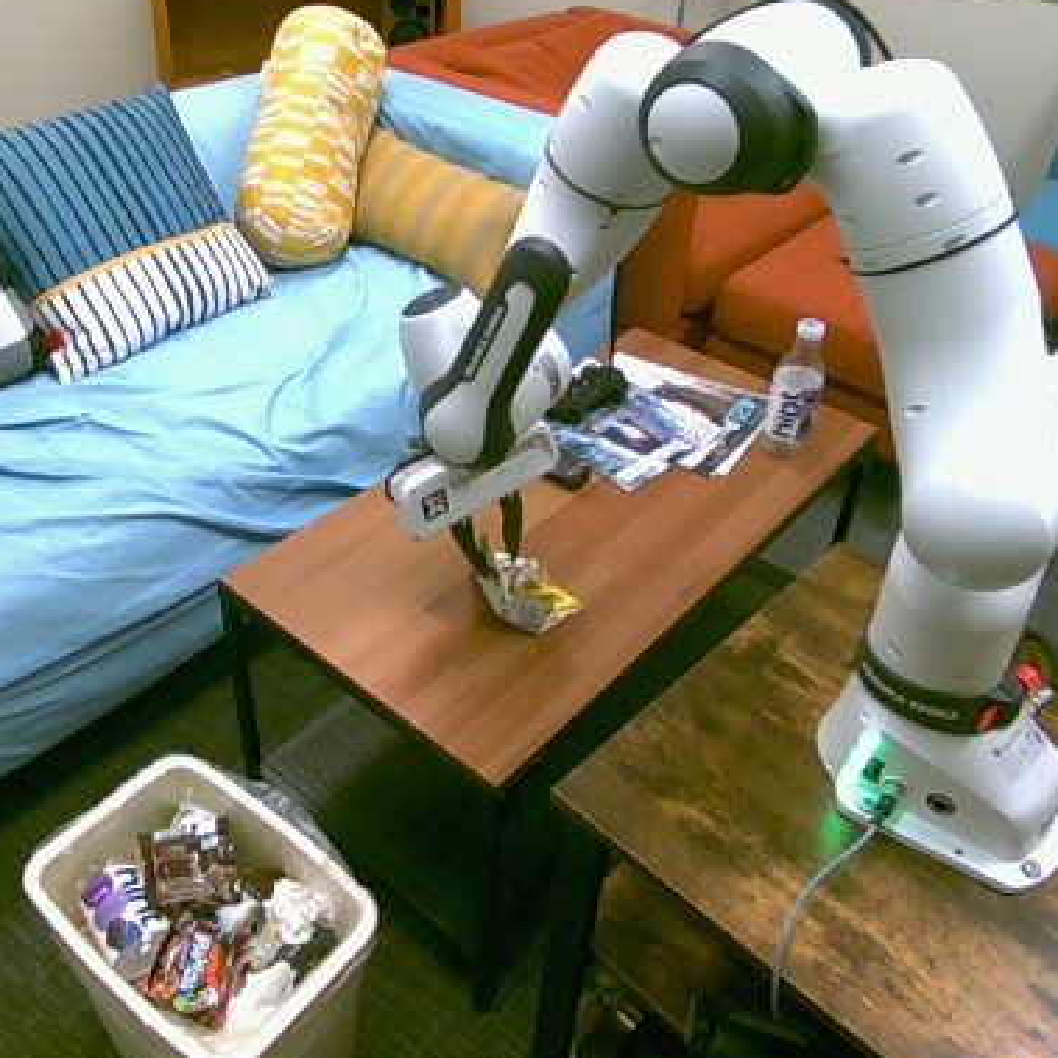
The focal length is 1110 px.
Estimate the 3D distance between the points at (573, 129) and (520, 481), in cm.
46.4
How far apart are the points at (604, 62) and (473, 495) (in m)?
0.51
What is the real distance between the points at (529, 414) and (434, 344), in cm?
13.0
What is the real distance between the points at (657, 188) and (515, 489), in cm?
45.8
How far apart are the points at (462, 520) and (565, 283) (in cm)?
39.1
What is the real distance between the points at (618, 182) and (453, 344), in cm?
28.2
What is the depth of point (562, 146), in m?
0.90
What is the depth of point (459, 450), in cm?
103.4
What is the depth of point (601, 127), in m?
0.86
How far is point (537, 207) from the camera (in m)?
0.93
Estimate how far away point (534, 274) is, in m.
0.92
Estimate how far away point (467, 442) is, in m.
1.02
